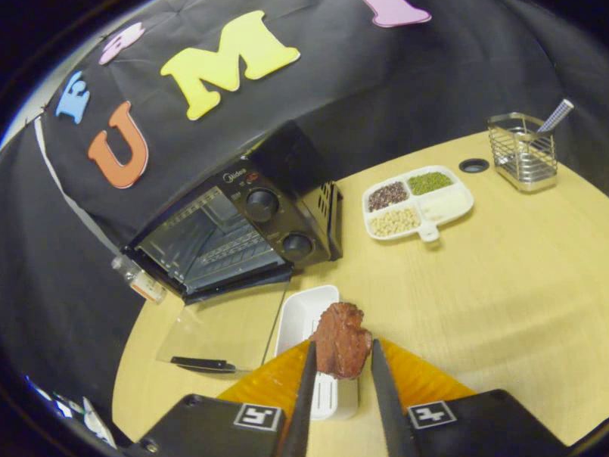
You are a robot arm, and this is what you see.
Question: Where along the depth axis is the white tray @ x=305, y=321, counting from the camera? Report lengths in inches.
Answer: ~10.0 inches

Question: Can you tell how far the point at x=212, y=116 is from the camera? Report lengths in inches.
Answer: ~22.2 inches

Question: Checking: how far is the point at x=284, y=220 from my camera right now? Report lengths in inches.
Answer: ~11.2 inches

